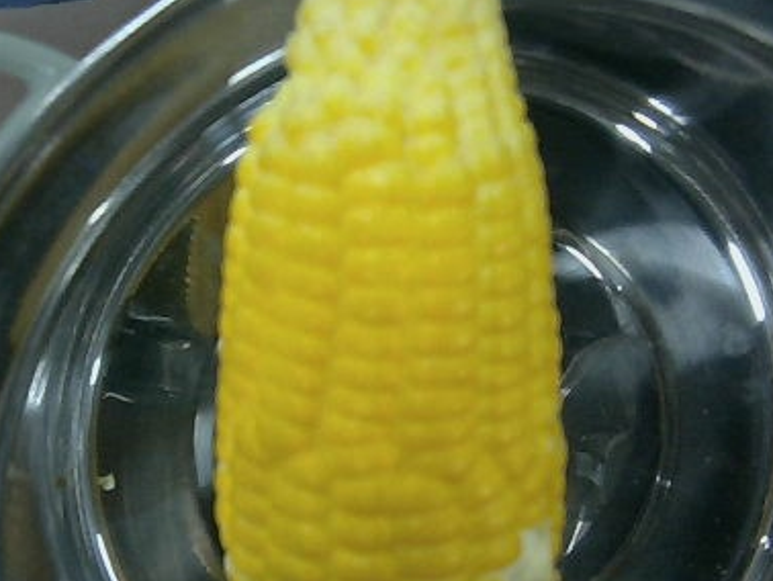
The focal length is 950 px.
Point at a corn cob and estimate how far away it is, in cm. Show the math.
Location: (389, 483)
Endpoints: (222, 300), (553, 308)
Apparent span = sqrt((553 - 222)**2 + (308 - 300)**2) = 331 px
Real span ~ 4.1 cm
Distance from the camera = focal length * real span / apparent span = 950 * 4.1 / 331 = 11.8 cm
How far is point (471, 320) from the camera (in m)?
0.11
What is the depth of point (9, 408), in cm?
18.9
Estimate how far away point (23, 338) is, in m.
0.19
